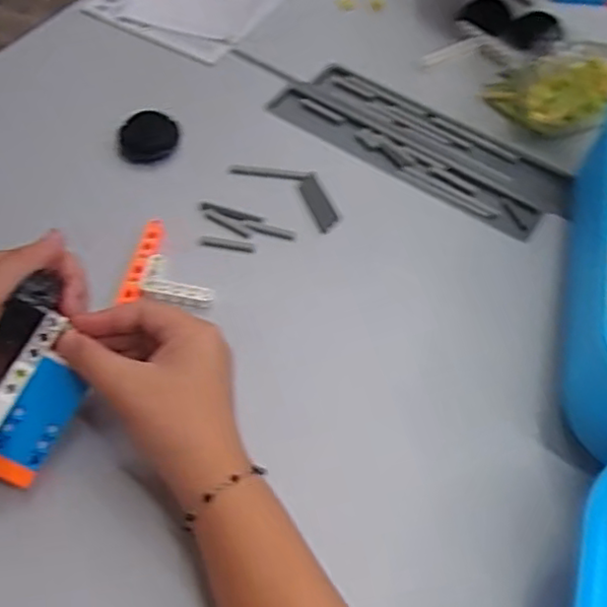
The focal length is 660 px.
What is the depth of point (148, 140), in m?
0.53
